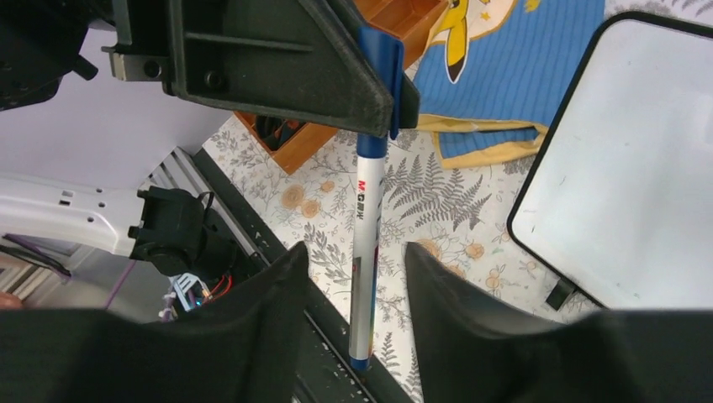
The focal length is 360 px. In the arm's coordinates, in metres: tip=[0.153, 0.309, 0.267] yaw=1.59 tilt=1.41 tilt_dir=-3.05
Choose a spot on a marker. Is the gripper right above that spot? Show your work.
Marker: pixel (382, 48)
Going straight down, the gripper lands at: (358, 250)
Offset right in the picture: about 0.033 m
Offset up in the picture: about 0.040 m
Picture right, in the arm's axes = (cos(yaw), sin(yaw)) = (cos(1.59), sin(1.59)) = (-0.019, 1.000)
Picture up, in the arm's axes = (-sin(yaw), cos(yaw)) = (-1.000, -0.019)
Move = offset right * picture right + offset up * picture up = 0.033 * (-0.019, 1.000) + 0.040 * (-1.000, -0.019) = (-0.041, 0.032) m
Goal = tip + move = (0.153, 0.309) + (-0.041, 0.032) = (0.112, 0.341) m
Distance to move = sqrt((-0.041)^2 + 0.032^2) = 0.052 m
Lined up (within 0.02 m)? 0.052 >= 0.02, so no
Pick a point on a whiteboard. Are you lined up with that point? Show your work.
Whiteboard: pixel (610, 218)
Going straight down, the gripper lands at: (358, 250)
Offset right in the picture: about 0.136 m
Offset up in the picture: about 0.073 m
Picture right, in the arm's axes = (cos(yaw), sin(yaw)) = (cos(1.59), sin(1.59)) = (-0.019, 1.000)
Picture up, in the arm's axes = (-sin(yaw), cos(yaw)) = (-1.000, -0.019)
Move = offset right * picture right + offset up * picture up = 0.136 * (-0.019, 1.000) + 0.073 * (-1.000, -0.019) = (-0.076, 0.135) m
Goal = tip + move = (0.153, 0.309) + (-0.076, 0.135) = (0.077, 0.444) m
Distance to move = sqrt((-0.076)^2 + 0.135^2) = 0.155 m
Lined up (within 0.02 m)? 0.155 >= 0.02, so no
